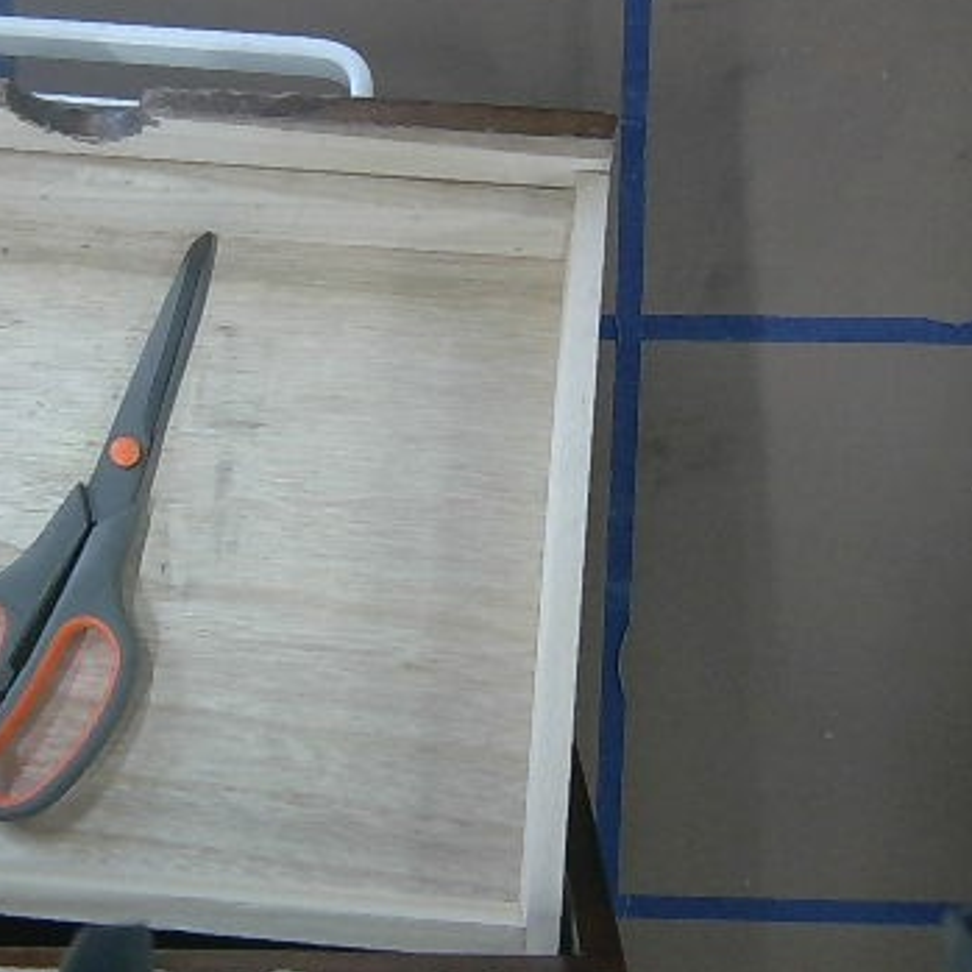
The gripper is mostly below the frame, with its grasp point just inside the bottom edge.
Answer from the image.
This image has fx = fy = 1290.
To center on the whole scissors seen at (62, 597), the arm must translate left.
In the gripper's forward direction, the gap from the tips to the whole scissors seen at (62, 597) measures 9.9 in.
